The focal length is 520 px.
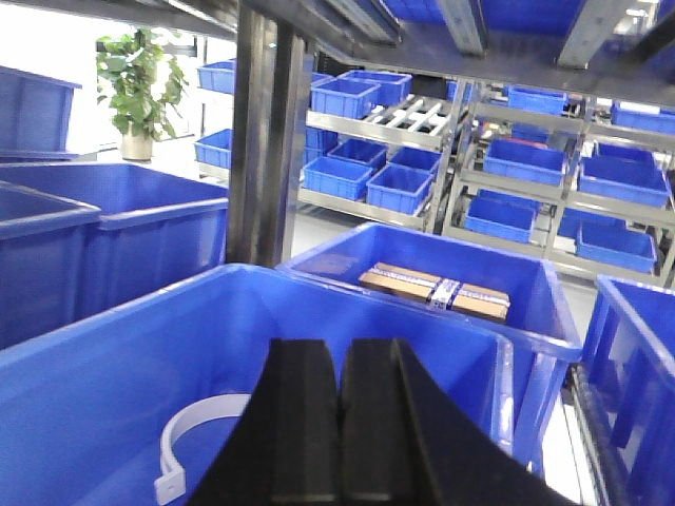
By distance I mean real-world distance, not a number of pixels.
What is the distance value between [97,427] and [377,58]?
0.695m

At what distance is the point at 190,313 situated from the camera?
0.527 meters

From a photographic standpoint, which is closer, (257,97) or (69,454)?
(69,454)

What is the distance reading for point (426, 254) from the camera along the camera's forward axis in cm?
101.2

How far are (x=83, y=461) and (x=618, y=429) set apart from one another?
61.8 cm

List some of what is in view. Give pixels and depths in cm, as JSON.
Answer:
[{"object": "blue bin", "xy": [107, 391], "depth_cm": 43.0}]

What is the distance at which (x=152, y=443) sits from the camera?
20.03 inches

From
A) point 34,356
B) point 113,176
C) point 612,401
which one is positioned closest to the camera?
point 34,356

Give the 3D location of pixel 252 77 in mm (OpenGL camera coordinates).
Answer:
(-130, 248, -814)

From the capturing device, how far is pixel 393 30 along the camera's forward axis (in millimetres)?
828

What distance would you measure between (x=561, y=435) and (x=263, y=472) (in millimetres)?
694

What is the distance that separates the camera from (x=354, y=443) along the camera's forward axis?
8.4 centimetres

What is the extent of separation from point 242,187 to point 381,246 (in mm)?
308

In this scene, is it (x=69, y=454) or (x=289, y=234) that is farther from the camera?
(x=289, y=234)

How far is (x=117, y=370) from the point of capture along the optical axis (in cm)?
43.7

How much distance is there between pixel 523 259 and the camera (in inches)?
38.10

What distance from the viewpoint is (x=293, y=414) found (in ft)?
0.289

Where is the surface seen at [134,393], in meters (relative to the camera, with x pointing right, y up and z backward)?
(-0.178, -0.139, -0.465)
